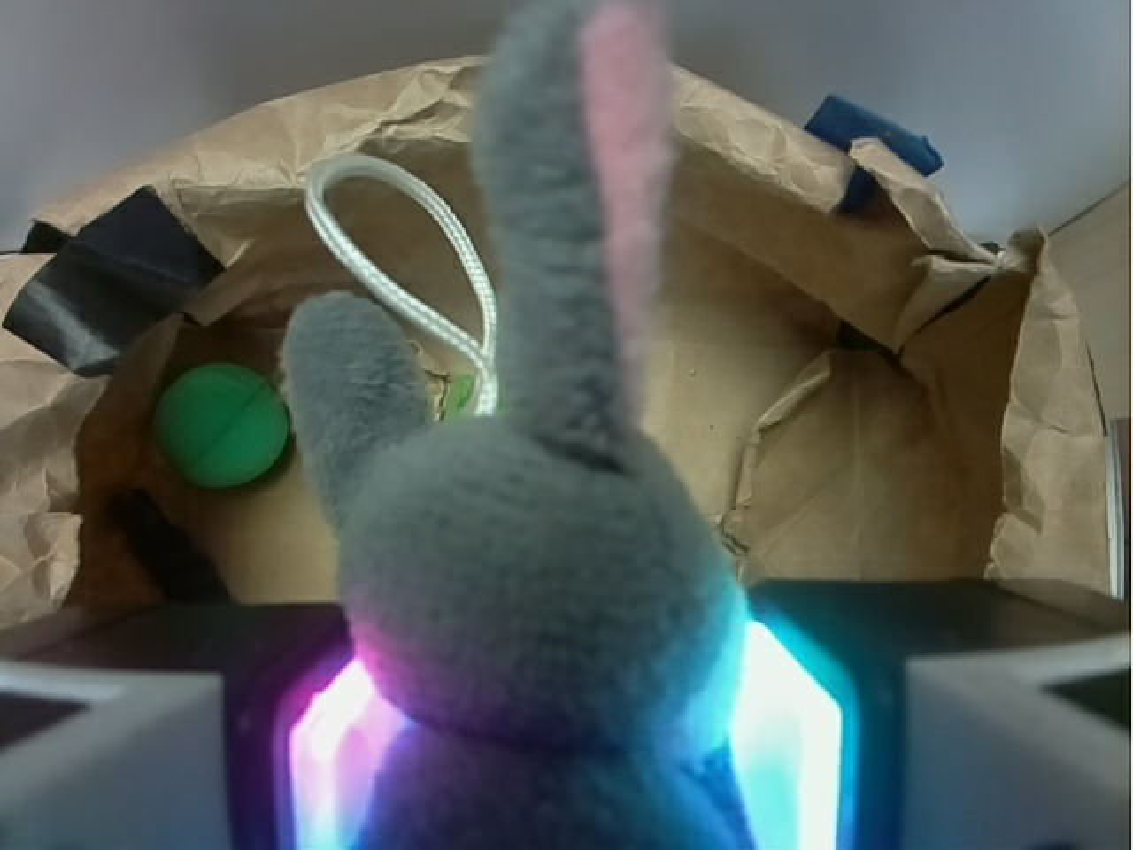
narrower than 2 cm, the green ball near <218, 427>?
no

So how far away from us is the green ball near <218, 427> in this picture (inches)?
approximately 6.9 in

